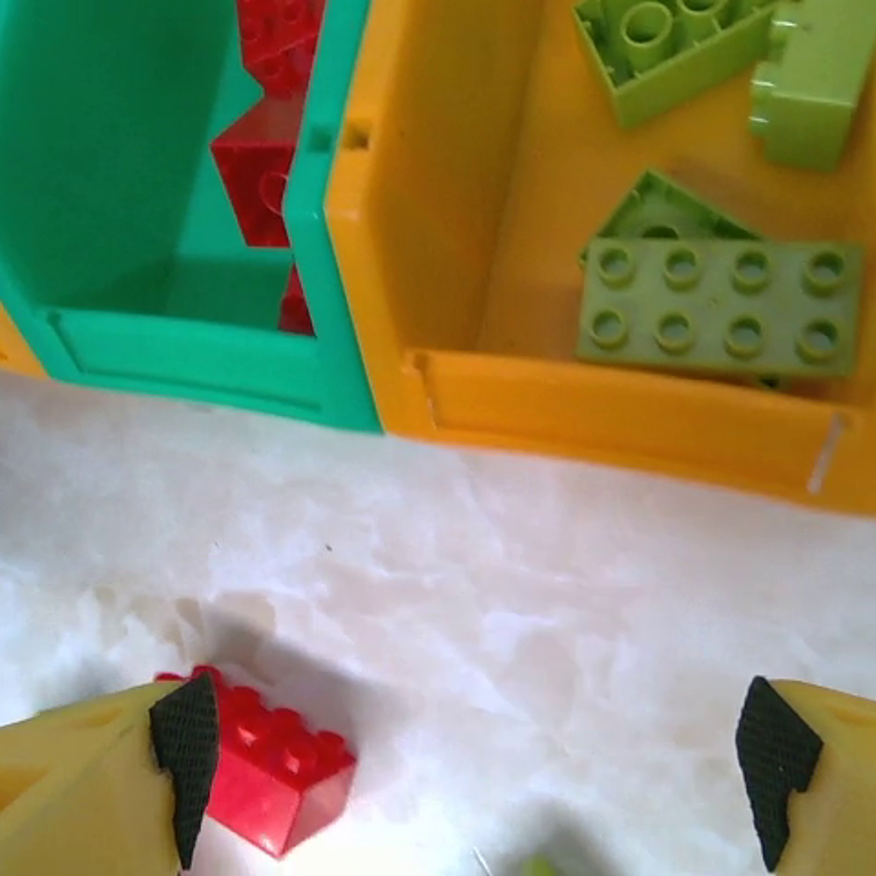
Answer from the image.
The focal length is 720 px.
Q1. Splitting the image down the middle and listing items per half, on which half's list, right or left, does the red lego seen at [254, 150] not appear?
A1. right

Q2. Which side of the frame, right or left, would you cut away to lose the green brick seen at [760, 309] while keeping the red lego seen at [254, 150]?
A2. right

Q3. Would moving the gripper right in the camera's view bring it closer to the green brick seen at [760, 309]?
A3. yes

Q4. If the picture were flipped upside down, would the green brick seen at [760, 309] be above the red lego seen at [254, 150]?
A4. yes

